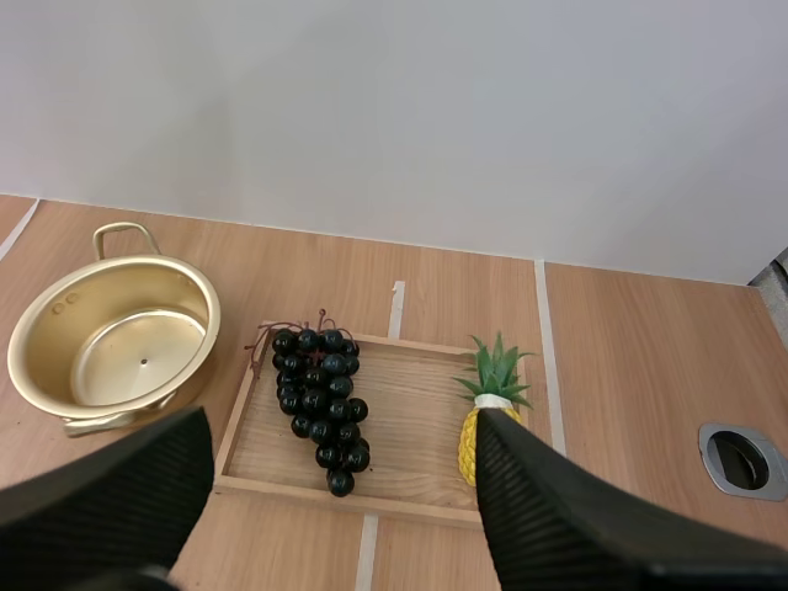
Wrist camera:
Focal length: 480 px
Taking x to grow rightward, would the offset dx = x_object - x_centre for the gold pot seen at (x=105, y=347) be positive or negative? negative
If this photo were cropped to just its right half, would most of the gold pot seen at (x=105, y=347) survive the crop? no
